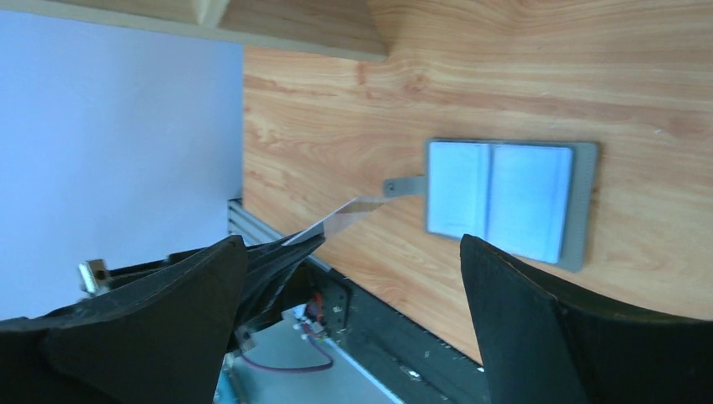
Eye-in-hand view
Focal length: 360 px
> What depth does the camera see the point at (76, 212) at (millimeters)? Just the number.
602
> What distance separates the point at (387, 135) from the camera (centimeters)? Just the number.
43.0
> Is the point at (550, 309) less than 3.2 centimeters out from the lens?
No.
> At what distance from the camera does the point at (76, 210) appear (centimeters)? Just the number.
60.2
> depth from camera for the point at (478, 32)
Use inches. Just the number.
12.9
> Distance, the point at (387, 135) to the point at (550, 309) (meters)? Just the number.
0.365
